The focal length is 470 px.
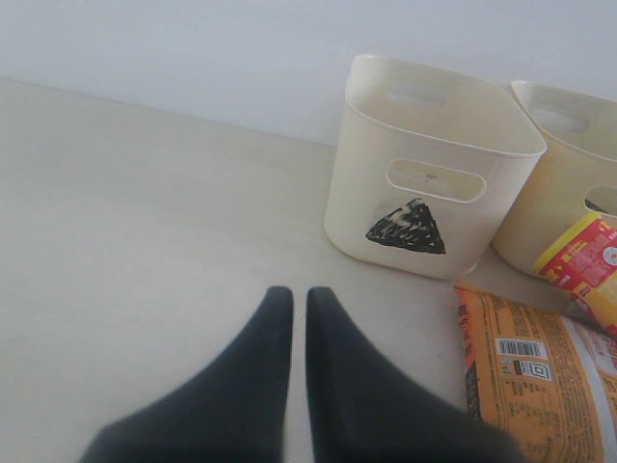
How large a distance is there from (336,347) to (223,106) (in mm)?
630

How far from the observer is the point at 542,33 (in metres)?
0.583

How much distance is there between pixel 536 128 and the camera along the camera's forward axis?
1.477 feet

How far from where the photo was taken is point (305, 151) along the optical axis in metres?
0.664

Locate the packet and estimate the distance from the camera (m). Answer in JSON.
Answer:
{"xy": [540, 370], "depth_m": 0.327}

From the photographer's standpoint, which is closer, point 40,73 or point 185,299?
point 185,299

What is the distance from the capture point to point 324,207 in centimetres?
54.5

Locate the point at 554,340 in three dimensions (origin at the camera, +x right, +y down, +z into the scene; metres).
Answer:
(0.184, 0.096, 0.355)

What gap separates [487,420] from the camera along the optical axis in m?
0.303

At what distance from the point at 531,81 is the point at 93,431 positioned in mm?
610

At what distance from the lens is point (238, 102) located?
0.672 m

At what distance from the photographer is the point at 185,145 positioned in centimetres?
61.6

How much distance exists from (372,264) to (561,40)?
37.8 centimetres

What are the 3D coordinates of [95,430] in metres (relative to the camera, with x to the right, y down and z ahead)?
(-0.124, 0.130, 0.283)

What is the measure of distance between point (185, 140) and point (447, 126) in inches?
13.46

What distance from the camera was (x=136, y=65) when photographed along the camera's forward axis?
0.659 m

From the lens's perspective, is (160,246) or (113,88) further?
(113,88)

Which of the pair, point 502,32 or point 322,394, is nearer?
point 322,394
